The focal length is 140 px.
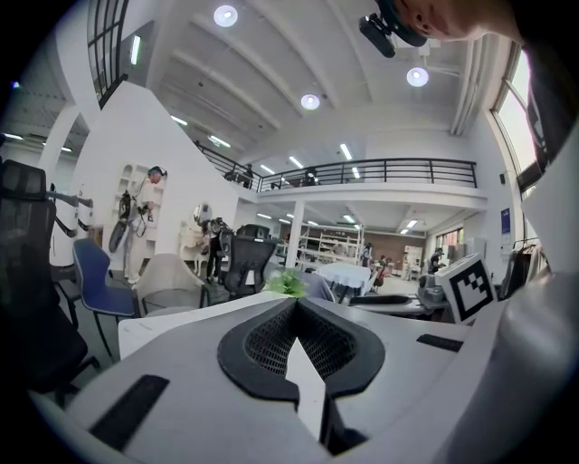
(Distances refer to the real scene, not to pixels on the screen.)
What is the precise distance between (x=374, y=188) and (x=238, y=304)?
3.56 meters

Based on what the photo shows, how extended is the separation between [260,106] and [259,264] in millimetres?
5995

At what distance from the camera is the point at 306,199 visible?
162.88 inches

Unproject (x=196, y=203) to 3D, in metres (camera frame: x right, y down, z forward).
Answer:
(-2.164, -0.628, 2.720)

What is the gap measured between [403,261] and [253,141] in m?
9.52

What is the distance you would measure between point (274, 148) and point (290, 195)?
112.13 inches

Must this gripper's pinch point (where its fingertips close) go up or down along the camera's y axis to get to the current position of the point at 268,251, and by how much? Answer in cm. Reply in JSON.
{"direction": "down", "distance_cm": 17.9}

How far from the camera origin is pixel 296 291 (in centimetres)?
51.9

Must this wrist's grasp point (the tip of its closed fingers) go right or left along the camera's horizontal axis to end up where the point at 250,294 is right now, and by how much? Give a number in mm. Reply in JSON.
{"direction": "left", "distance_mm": 482}

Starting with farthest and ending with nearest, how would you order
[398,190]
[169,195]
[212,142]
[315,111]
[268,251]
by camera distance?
[212,142]
[315,111]
[398,190]
[169,195]
[268,251]

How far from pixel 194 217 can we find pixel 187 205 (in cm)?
30.0

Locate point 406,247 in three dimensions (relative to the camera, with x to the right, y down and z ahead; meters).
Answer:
(5.516, 0.810, 5.427)

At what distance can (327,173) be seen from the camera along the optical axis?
4.59 meters

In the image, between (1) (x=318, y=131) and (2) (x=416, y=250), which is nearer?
(1) (x=318, y=131)

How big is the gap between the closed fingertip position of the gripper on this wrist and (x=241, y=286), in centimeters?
147.5

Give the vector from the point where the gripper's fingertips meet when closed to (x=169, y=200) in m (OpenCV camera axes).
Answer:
(-2.489, -0.669, 2.092)

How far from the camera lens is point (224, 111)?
13.874 feet

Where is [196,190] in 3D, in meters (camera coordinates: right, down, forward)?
(-2.151, -0.912, 2.670)

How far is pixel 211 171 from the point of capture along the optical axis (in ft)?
9.47

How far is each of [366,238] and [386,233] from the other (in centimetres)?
102.1

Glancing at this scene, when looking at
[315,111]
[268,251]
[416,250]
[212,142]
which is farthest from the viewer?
[212,142]

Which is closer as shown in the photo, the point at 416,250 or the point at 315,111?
the point at 315,111

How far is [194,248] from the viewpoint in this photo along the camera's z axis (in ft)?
8.11

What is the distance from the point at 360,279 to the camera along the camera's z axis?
4.654 ft

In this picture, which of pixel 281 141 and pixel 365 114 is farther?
pixel 281 141

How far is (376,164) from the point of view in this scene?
131.09 inches

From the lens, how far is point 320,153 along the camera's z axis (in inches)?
231.39
